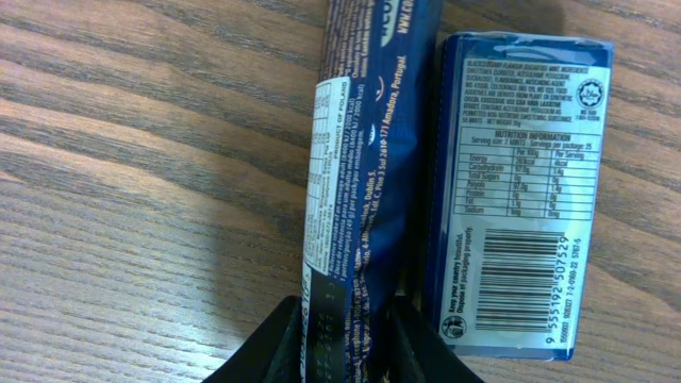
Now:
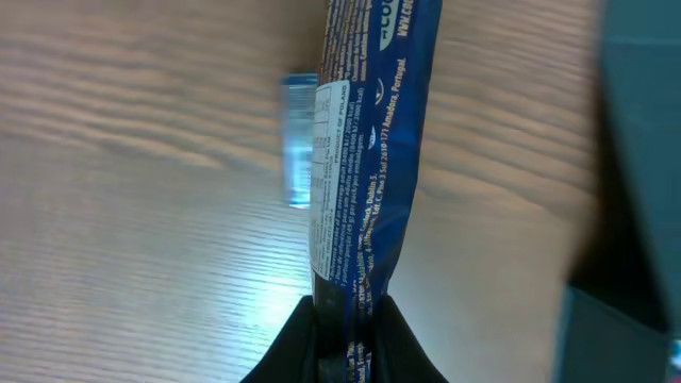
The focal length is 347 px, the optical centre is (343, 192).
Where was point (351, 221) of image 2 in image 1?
moved
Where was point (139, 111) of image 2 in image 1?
[103, 92]
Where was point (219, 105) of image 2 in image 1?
[278, 94]
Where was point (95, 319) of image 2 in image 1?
out of view
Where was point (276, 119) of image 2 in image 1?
hidden
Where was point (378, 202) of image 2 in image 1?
moved
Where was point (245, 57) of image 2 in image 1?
out of view
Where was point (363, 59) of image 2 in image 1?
moved
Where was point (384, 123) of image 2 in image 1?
moved
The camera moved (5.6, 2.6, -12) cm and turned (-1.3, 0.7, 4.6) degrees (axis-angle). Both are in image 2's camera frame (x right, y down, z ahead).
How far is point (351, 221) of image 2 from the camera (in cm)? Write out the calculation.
In image 1: it moved, so can't triangulate
Estimated depth ≈ 7.4 cm
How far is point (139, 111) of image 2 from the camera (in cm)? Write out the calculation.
In image 1: (103, 92)
Lens distortion: small
With the camera's turn undone = (103, 92) rotated by (1.3, -0.7, -4.6) degrees = (87, 103)
Shift in x = 87 - 139 = -52 px
Pixels from centre = 87 - 343 = -256 px
Depth = (focal length × move right - pixels from centre × move ahead) / shift = (347 × 5.6 - (-256) × (-12)) / (-52) = (1943.2 - 3072) / (-52) = -1128.8 / (-52) = 21.7 cm
